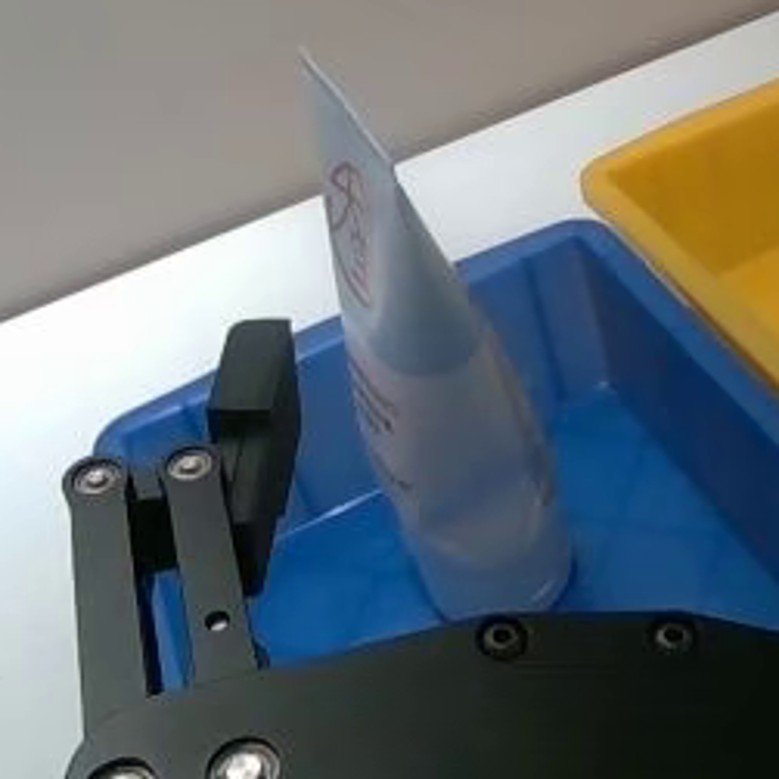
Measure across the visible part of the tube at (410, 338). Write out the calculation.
True size: about 3.2 cm
Edge pixels: (349, 365), (477, 310)
Apparent size = sqrt((477 - 349)^2 + (365 - 310)^2) = 139 px
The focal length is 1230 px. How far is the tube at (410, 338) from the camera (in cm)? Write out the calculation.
Distance = focal length * true size / apparent size = 1230 * 3.2 / 139 = 28.3 cm
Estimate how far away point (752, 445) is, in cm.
30.4
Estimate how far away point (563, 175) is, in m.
0.541
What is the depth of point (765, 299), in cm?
44.3
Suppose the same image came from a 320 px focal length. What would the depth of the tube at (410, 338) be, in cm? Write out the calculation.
Distance = focal length * true size / apparent size = 320 * 3.2 / 139 = 7.4 cm
